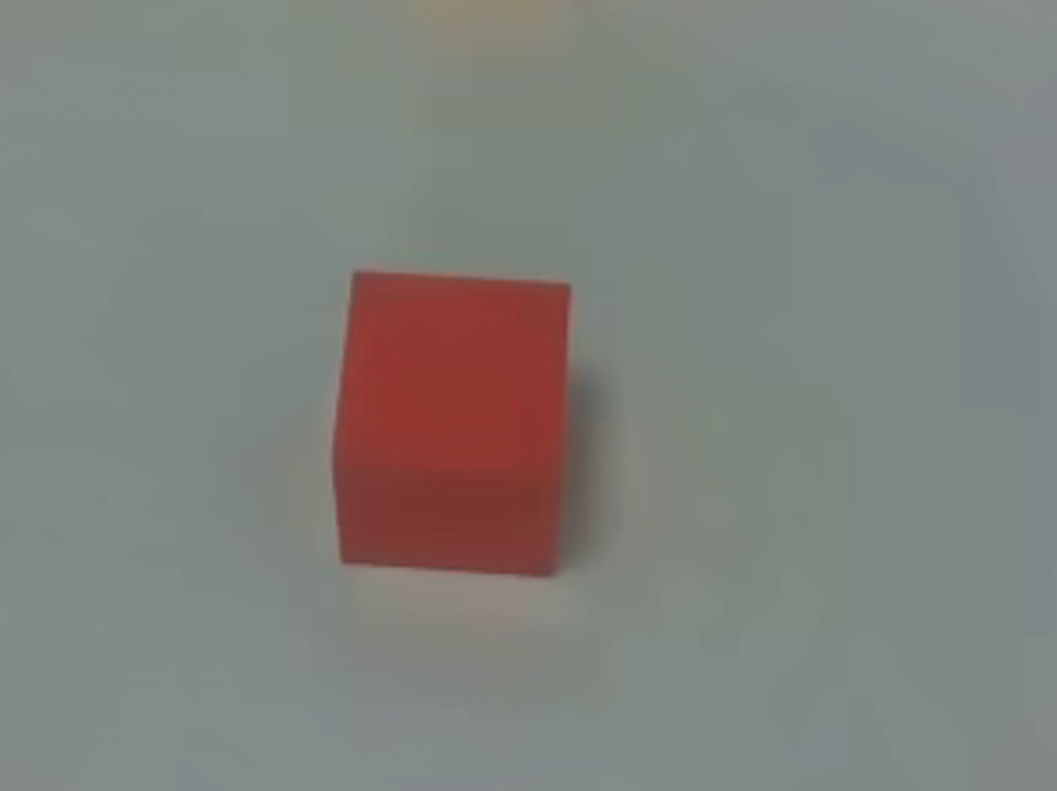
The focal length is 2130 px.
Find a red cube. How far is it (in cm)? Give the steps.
Pixel: (456, 358)
Endpoints: (442, 570), (460, 276)
Size in pixels = sqrt((460 - 442)**2 + (570 - 276)**2) = 295 px
Actual size ~ 5.5 cm
Depth = focal length * actual size / size in pixels = 2130 * 5.5 / 295 = 39.7 cm
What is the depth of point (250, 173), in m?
0.455
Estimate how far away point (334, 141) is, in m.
0.460
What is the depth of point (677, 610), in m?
0.394
